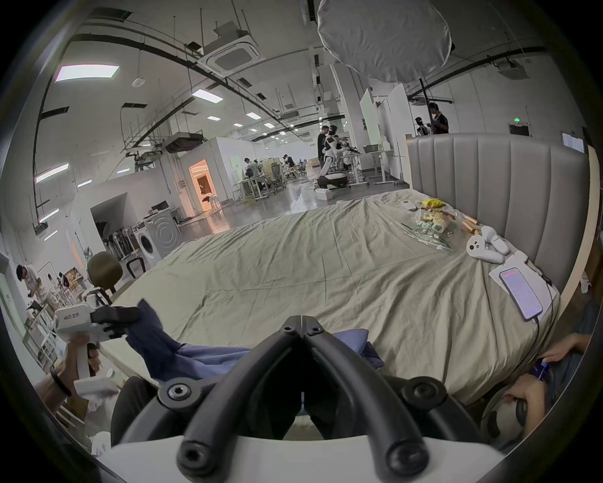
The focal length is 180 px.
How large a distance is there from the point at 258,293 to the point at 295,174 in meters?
6.72

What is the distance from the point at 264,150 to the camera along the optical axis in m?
6.69

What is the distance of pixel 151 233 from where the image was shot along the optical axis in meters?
2.06

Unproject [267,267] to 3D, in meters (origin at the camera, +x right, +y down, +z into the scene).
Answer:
(-0.127, 0.094, 0.638)

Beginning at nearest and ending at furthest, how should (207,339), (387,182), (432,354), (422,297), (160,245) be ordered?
(432,354) → (422,297) → (207,339) → (160,245) → (387,182)

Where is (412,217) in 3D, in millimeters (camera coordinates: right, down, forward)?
(481, -107, 675)

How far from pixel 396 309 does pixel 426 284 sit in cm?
11.0

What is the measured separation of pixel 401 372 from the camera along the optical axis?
0.21 m

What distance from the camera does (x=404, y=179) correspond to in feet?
9.72

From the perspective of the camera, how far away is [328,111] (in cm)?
585.9

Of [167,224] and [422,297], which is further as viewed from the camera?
[167,224]

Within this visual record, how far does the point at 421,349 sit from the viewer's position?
0.768ft

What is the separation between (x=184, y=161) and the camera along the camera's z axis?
6226 millimetres

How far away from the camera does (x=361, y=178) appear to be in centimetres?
422.1

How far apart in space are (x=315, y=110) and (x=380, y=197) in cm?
724.4

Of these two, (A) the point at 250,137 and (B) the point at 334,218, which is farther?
(A) the point at 250,137

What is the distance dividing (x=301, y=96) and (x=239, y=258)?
26.356 feet

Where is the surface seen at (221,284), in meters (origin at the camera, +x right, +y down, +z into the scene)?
(-0.296, 0.158, 0.601)

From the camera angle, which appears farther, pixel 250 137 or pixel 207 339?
pixel 250 137

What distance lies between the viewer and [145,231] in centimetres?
201.4

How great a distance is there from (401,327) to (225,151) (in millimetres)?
7867

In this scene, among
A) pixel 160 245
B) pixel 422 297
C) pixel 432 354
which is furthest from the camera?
pixel 160 245

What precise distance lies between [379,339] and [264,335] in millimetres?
247
